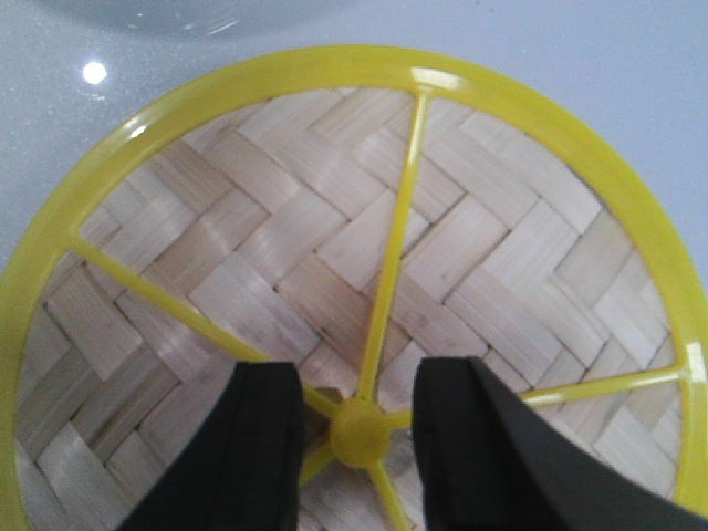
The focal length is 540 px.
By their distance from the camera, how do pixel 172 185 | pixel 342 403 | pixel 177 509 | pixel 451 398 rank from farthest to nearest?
pixel 172 185
pixel 342 403
pixel 451 398
pixel 177 509

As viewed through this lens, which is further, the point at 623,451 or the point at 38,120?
the point at 38,120

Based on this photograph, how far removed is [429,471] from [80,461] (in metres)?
0.102

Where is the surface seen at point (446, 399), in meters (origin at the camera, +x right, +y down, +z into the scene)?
(0.017, 0.027, 0.099)

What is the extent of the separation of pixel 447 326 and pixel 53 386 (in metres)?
0.109

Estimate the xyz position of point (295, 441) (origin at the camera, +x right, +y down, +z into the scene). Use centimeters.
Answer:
(-1.0, 3.4, 9.7)

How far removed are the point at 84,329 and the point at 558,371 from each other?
13.1 cm

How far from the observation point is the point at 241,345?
0.468 feet

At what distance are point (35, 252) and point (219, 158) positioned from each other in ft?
0.194

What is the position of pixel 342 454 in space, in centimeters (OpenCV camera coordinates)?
(-0.2, 4.8, 12.9)

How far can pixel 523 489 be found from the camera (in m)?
0.075

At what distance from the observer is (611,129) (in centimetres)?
19.2

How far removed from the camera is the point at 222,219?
0.152 m

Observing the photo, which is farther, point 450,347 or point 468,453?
point 450,347

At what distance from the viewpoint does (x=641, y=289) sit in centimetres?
16.1

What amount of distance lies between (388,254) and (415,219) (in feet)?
0.043

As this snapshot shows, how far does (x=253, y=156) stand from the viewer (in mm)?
157

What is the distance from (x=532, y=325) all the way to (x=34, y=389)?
139 mm

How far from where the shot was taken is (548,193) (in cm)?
16.0

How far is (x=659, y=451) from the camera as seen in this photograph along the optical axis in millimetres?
157

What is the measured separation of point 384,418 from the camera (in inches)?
5.18

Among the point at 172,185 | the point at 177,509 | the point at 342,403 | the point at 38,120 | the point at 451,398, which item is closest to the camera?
the point at 177,509

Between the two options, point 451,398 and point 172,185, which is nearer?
point 451,398
